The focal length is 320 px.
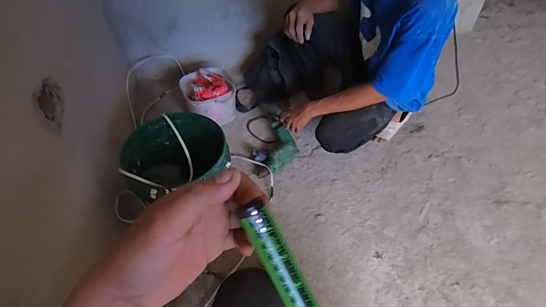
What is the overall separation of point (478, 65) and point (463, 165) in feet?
2.66

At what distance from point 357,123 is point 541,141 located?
92.6 cm

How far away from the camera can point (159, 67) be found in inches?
60.97

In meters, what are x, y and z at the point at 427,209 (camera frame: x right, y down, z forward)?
(0.540, 0.195, 1.127)

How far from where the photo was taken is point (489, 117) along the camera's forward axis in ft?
4.79

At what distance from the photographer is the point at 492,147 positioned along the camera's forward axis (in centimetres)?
136.4

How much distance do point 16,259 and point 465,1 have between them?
234.9 centimetres

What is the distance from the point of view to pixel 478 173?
1.23m

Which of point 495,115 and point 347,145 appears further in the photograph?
point 495,115

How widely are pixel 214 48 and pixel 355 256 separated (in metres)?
1.18

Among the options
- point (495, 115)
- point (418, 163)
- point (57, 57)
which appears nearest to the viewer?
point (57, 57)

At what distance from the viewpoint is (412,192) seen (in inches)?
46.37

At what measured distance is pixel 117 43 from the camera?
1405 mm

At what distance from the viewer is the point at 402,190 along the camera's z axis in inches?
46.69

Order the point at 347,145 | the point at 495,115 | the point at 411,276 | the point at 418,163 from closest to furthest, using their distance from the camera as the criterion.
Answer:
the point at 411,276 < the point at 347,145 < the point at 418,163 < the point at 495,115

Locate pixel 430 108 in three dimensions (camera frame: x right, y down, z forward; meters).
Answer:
(0.736, -0.208, 1.509)

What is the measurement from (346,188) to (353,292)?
1.200 ft

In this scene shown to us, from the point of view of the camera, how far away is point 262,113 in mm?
1484

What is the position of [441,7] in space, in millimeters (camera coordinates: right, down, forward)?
(432, -375, 828)

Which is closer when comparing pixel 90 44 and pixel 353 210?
pixel 353 210

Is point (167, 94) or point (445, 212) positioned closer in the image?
point (445, 212)

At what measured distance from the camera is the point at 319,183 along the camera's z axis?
1.22m

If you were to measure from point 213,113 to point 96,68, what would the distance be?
0.45 m
